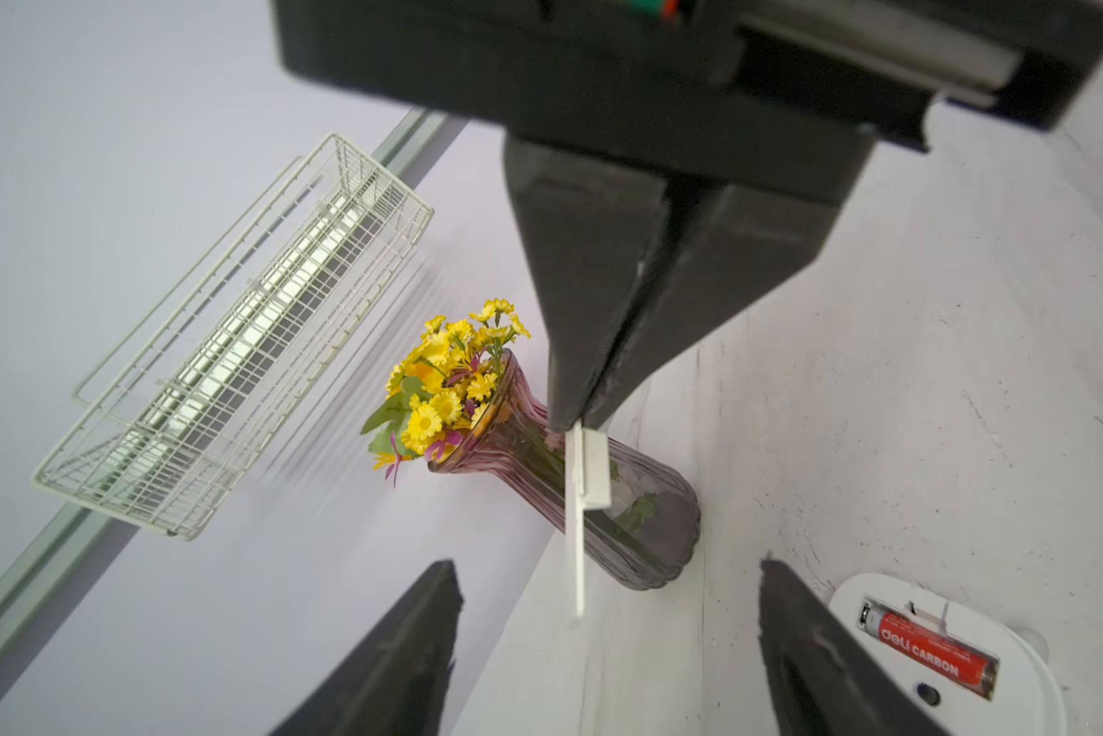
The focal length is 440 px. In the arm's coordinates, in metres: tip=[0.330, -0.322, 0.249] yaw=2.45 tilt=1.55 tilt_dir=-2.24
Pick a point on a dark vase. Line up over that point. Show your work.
Dark vase: at (638, 534)
Where the gripper would land: below the picture
Error right in the picture ≈ -0.136 m
Error up in the picture ≈ 0.177 m
Picture right, in the arm's axes = (cos(yaw), sin(yaw)) = (cos(2.45), sin(2.45)) = (-0.770, 0.638)
Picture up, in the arm's axes = (-sin(yaw), cos(yaw)) = (-0.638, -0.770)
Move = error right × picture right + error up × picture up = -0.136 × (-0.770, 0.638) + 0.177 × (-0.638, -0.770) = (-0.008, -0.223) m
Target = tip + move = (0.330, -0.322) + (-0.008, -0.223) = (0.322, -0.545) m
Distance to move = √((-0.008)² + (-0.223)²) = 0.223 m
Already lined up (within 0.02 m)? 0.223 ≥ 0.02, so no
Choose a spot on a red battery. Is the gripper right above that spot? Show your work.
Red battery: at (961, 663)
Where the gripper would land: below the picture
Error right in the picture ≈ 0.020 m
Error up in the picture ≈ 0.044 m
Picture right, in the arm's axes = (cos(yaw), sin(yaw)) = (cos(2.45), sin(2.45)) = (-0.770, 0.638)
Picture up, in the arm's axes = (-sin(yaw), cos(yaw)) = (-0.638, -0.770)
Move = error right × picture right + error up × picture up = 0.020 × (-0.770, 0.638) + 0.044 × (-0.638, -0.770) = (-0.043, -0.021) m
Target = tip + move = (0.330, -0.322) + (-0.043, -0.021) = (0.287, -0.343) m
Distance to move = √((-0.043)² + (-0.021)²) = 0.048 m
Lined up (within 0.02 m)? 0.048 ≥ 0.02, so no
